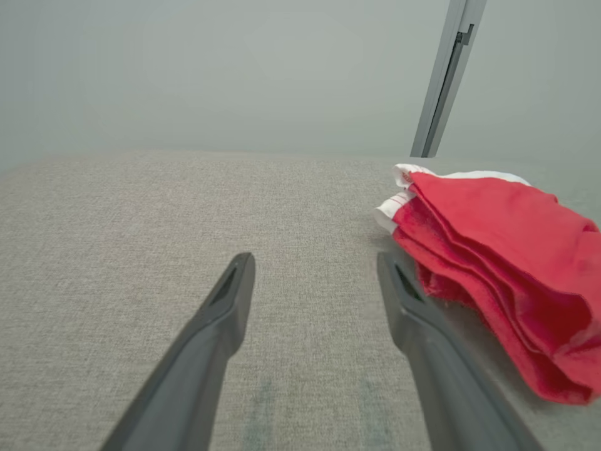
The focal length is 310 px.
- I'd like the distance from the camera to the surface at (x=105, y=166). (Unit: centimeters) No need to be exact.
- Somewhere near 35 centimeters.
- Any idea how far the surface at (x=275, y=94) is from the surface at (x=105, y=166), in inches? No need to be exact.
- Looks like 14 inches.
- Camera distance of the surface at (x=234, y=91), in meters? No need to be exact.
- About 0.61 meters.
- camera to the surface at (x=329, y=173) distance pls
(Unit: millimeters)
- 339 millimeters or so.
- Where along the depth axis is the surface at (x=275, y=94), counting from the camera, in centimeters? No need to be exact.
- Maybe 62 centimeters.
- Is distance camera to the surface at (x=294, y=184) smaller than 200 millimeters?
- No
